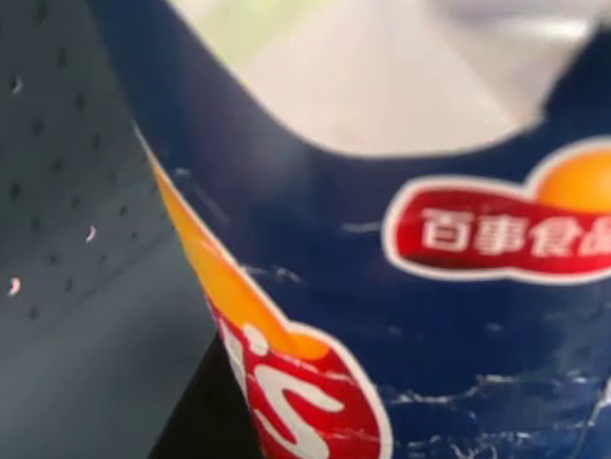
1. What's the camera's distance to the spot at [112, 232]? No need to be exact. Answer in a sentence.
The depth is 378 mm.
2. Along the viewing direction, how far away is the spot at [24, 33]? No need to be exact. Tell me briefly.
Maybe 289 mm.
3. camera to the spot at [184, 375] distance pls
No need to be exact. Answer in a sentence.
Its depth is about 324 mm.
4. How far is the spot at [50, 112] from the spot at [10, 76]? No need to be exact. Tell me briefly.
roughly 27 mm
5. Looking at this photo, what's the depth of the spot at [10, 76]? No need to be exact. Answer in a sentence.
It's roughly 292 mm from the lens.
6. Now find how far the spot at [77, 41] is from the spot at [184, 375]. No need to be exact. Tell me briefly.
175 mm or so.
